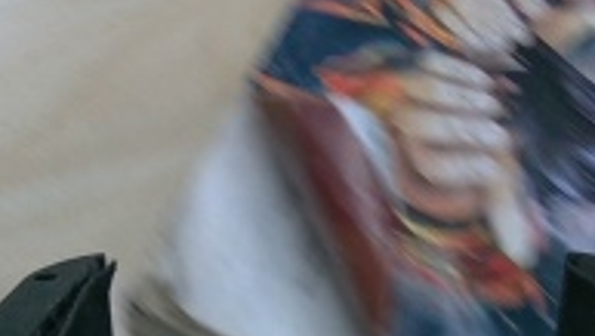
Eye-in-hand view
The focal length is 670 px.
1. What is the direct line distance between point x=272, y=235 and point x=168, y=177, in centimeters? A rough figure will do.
3 cm
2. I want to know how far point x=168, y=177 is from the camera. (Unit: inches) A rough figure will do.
6 in
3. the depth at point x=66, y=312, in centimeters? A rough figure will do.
8 cm
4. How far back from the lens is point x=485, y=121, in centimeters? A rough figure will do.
15 cm
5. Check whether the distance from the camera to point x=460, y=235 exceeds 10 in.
Nope
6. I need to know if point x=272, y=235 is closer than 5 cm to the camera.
Nope
